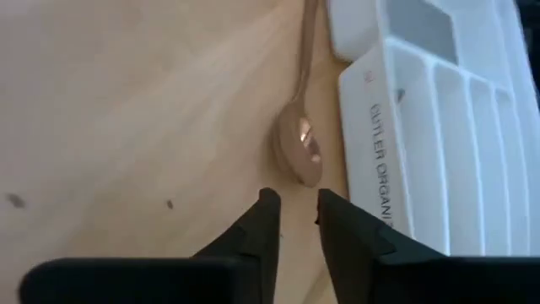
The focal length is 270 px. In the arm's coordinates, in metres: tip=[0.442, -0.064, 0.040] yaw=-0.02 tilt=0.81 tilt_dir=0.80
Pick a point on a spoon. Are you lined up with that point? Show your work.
Spoon: pixel (300, 148)
Where the gripper would land if lowered vertically: (245, 204)
Error right in the image ≈ 0.022 m
Error up in the image ≈ 0.029 m
Image right, in the arm's axes = (cos(yaw), sin(yaw)) = (cos(-0.02), sin(-0.02)) = (1.000, -0.020)
Image up, in the arm's axes = (-sin(yaw), cos(yaw)) = (0.020, 1.000)
Move = error right × image right + error up × image up = 0.022 × (1.000, -0.020) + 0.029 × (0.020, 1.000) = (0.023, 0.029) m
Goal = tip + move = (0.442, -0.064) + (0.023, 0.029) = (0.465, -0.035) m
Length of the move = √(0.023² + 0.029²) = 0.037 m
Lined up (within 0.02 m)? 0.037 ≥ 0.02, so no
